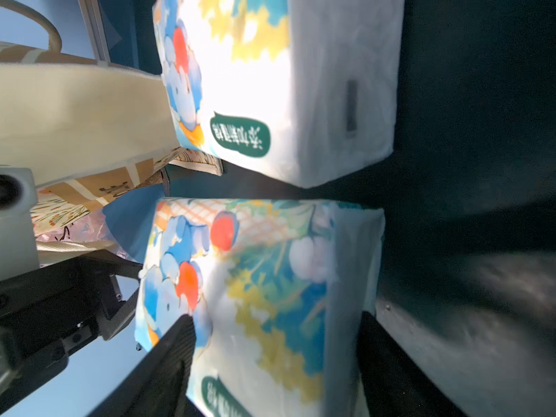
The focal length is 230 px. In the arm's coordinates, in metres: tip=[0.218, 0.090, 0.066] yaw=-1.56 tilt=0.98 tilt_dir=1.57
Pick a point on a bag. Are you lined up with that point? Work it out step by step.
Bag: pixel (269, 270)
Going straight down, the gripper lands at: (268, 334)
Offset right in the image: about -0.003 m
Offset up in the image: about 0.028 m
Image right, in the arm's axes = (cos(yaw), sin(yaw)) = (cos(-1.56), sin(-1.56)) = (0.011, -1.000)
Image up, in the arm's axes = (-sin(yaw), cos(yaw)) = (1.000, 0.011)
Move = offset right * image right + offset up * image up = -0.003 * (0.011, -1.000) + 0.028 * (1.000, 0.011) = (0.028, 0.003) m
New position = tip + move = (0.218, 0.090) + (0.028, 0.003) = (0.246, 0.093) m
Distance to move = sqrt(0.028^2 + 0.003^2) = 0.028 m
Lined up (within 0.02 m)? 0.028 >= 0.02, so no
